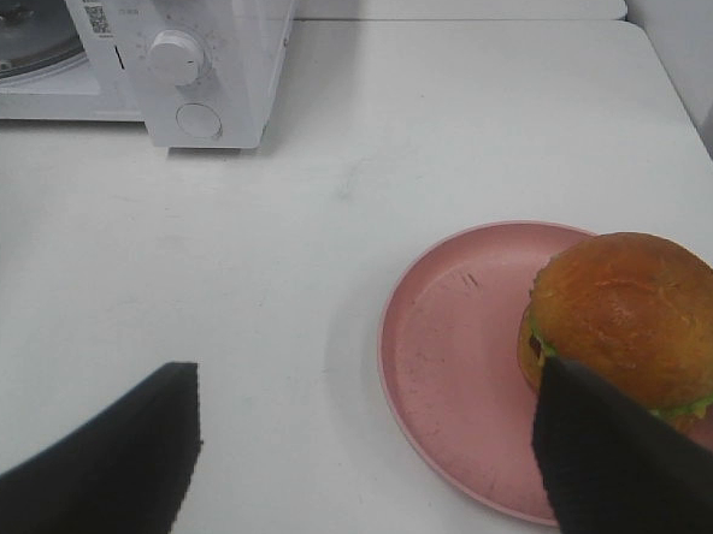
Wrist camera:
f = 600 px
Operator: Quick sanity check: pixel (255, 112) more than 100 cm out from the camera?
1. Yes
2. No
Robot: 2
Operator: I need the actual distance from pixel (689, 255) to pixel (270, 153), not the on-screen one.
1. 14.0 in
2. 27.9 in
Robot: 1
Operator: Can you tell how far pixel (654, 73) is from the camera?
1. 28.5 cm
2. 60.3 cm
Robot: 2
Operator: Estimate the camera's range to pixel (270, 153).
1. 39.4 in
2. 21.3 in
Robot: 2
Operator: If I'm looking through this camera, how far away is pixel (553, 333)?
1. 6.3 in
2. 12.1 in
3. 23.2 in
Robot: 2
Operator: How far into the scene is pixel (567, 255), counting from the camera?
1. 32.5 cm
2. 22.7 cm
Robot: 1
